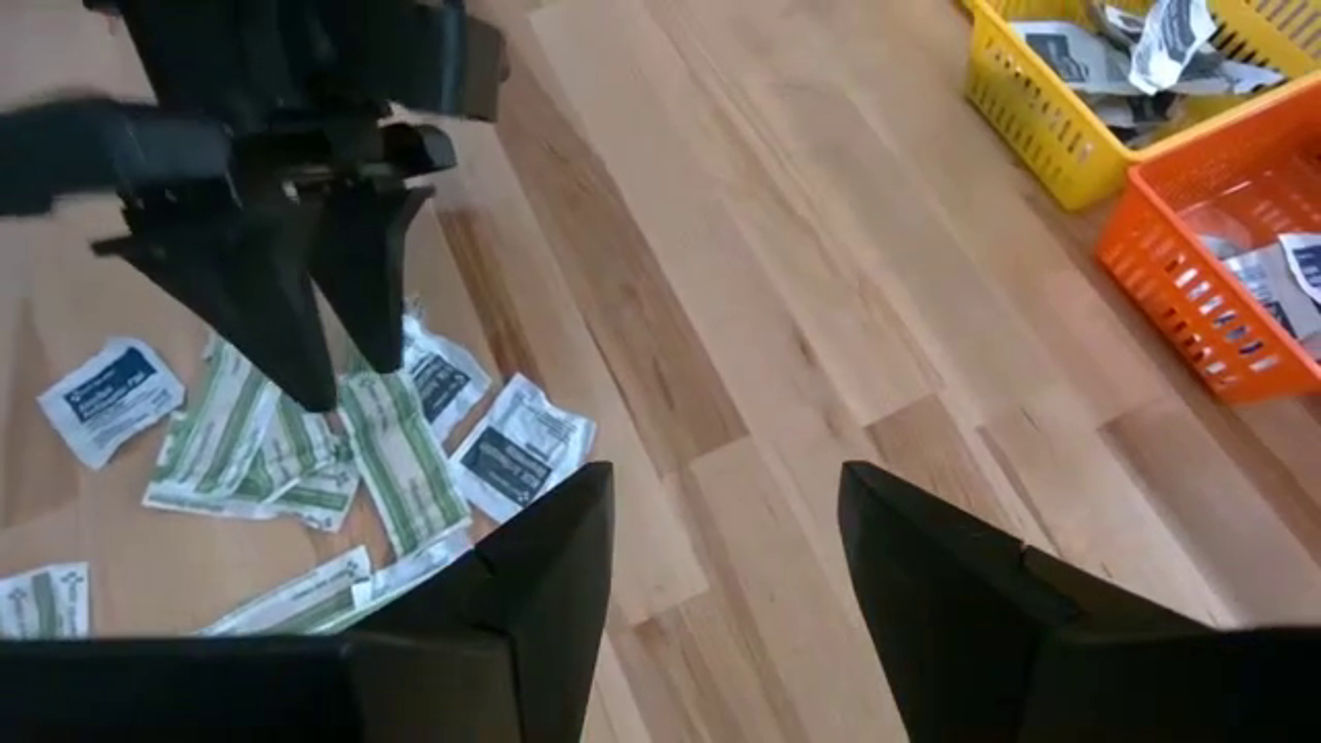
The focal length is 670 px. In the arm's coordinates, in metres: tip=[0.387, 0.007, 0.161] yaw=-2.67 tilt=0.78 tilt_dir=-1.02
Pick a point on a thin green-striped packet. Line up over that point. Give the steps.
Thin green-striped packet: pixel (44, 595)
Where the gripper would land: (730, 592)
Gap right in the picture: about -0.271 m
Gap up in the picture: about -0.002 m
Picture right, in the arm's axes = (cos(yaw), sin(yaw)) = (cos(-2.67), sin(-2.67)) = (-0.891, -0.454)
Picture up, in the arm's axes = (-sin(yaw), cos(yaw)) = (0.454, -0.891)
Move = gap right * picture right + gap up * picture up = -0.271 * (-0.891, -0.454) + (-0.002) * (0.454, -0.891) = (0.241, 0.125) m
Target = tip + move = (0.387, 0.007) + (0.241, 0.125) = (0.628, 0.132) m
Length of the move = sqrt(0.241^2 + 0.125^2) = 0.271 m
Lined up before moving (within 0.02 m)? 0.271 >= 0.02, so no
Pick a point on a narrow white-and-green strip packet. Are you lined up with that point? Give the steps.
Narrow white-and-green strip packet: pixel (397, 446)
Where the gripper would land: (730, 592)
Gap right in the picture: about -0.140 m
Gap up in the picture: about 0.059 m
Picture right, in the arm's axes = (cos(yaw), sin(yaw)) = (cos(-2.67), sin(-2.67)) = (-0.891, -0.454)
Picture up, in the arm's axes = (-sin(yaw), cos(yaw)) = (0.454, -0.891)
Move = gap right * picture right + gap up * picture up = -0.140 * (-0.891, -0.454) + 0.059 * (0.454, -0.891) = (0.152, 0.011) m
Target = tip + move = (0.387, 0.007) + (0.152, 0.011) = (0.539, 0.018) m
Length of the move = sqrt(0.152^2 + 0.011^2) = 0.152 m
Lined up (within 0.02 m)? 0.152 >= 0.02, so no
